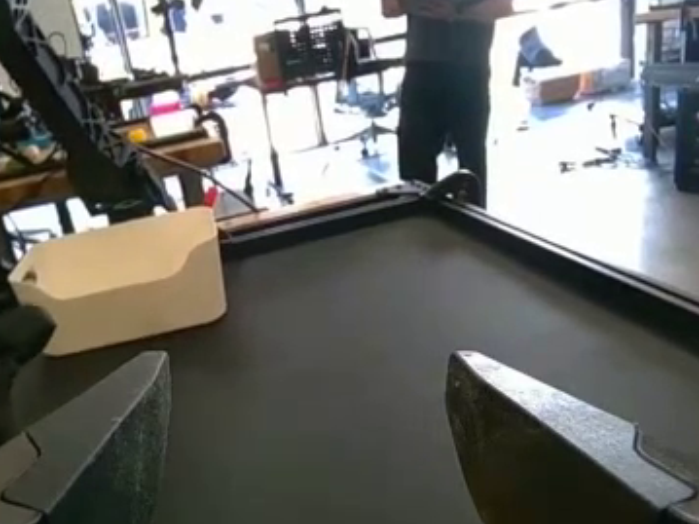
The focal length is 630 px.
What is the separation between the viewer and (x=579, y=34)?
4224 mm

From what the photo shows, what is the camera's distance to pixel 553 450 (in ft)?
0.259

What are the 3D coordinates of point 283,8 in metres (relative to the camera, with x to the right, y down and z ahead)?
(-0.381, -1.410, 3.565)

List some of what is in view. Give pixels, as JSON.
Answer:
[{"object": "person", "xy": [452, 30]}]

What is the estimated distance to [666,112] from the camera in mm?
3950

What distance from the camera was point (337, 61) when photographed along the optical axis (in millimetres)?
3535

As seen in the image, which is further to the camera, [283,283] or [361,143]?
[361,143]

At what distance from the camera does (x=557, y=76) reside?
430.1 cm

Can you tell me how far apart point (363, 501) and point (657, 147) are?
159.53 inches

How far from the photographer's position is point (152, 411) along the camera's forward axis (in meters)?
0.089

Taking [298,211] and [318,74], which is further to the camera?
[318,74]

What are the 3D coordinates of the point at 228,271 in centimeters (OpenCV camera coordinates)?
(-14.5, 1.2, 74.2)

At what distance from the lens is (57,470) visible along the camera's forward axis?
0.062 metres

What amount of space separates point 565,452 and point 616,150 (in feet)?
14.142

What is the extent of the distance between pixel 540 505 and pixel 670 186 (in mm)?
3972

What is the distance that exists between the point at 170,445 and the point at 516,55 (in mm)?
4260

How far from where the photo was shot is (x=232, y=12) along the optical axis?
3.479 m

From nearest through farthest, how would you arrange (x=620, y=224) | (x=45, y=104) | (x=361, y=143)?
(x=45, y=104) → (x=620, y=224) → (x=361, y=143)
